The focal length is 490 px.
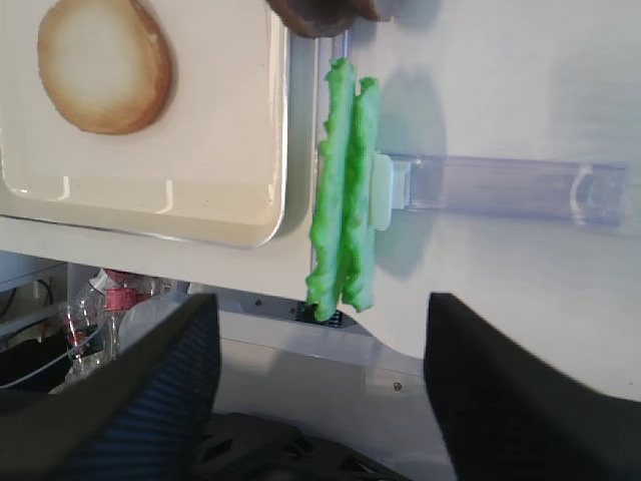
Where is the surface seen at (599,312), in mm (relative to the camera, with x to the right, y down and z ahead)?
(153, 48, 273)

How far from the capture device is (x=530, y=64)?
26.2cm

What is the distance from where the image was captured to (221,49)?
0.314 m

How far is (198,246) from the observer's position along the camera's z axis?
0.344m

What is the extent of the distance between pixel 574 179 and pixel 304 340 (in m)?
0.395

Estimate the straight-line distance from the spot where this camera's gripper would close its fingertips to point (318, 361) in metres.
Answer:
0.483

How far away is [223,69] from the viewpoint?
31.6 centimetres

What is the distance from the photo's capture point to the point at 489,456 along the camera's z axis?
3.24 inches

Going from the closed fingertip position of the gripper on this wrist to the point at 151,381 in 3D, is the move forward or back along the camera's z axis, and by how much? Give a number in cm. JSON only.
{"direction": "back", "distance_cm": 4.3}

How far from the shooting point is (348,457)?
0.523m

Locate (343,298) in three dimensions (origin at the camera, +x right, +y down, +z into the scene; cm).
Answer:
(0.9, 3.2, 21.6)

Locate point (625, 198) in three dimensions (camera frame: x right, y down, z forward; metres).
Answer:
(0.159, -0.014, 0.260)

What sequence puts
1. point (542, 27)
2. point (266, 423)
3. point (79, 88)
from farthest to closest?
point (266, 423) → point (79, 88) → point (542, 27)

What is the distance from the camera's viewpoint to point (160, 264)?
356 mm

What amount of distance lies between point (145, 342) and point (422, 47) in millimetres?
238

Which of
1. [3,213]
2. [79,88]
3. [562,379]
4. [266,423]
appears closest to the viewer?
[562,379]

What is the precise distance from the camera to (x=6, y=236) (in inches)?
15.53

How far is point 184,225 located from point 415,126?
16.6cm

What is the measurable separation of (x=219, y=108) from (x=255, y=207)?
0.069 metres

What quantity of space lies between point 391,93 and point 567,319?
0.536 feet

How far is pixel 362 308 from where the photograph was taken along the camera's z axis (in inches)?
9.04

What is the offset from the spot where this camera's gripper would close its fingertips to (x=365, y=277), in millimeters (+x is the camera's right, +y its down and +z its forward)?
(19, -2, 96)

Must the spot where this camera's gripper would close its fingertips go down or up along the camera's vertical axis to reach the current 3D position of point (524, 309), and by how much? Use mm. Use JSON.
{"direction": "down", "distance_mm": 23}

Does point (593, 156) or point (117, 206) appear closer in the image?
point (593, 156)

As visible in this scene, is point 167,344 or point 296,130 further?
point 296,130

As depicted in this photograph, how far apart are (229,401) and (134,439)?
59.6 cm

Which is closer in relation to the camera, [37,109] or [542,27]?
[542,27]
